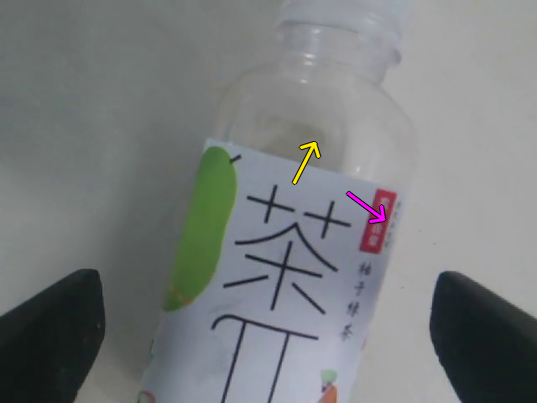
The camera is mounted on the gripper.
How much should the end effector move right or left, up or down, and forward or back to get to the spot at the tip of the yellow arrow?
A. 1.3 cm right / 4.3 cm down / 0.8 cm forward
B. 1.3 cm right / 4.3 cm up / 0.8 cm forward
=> B
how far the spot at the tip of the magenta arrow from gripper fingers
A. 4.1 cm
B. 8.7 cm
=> A
